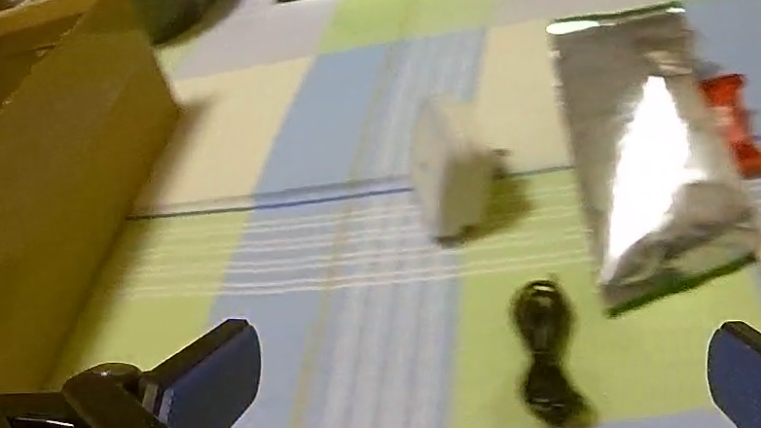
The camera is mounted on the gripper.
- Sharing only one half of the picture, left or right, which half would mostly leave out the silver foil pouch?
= left
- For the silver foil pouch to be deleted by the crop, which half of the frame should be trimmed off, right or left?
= right
